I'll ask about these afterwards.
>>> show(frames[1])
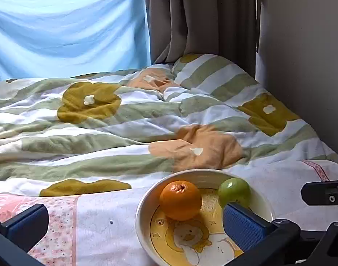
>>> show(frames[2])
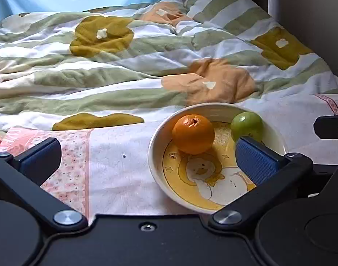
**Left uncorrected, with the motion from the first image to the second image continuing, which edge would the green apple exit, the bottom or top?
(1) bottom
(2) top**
(2)

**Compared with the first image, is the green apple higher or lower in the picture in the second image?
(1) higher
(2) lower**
(1)

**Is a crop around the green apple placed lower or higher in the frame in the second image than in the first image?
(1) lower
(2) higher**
(2)

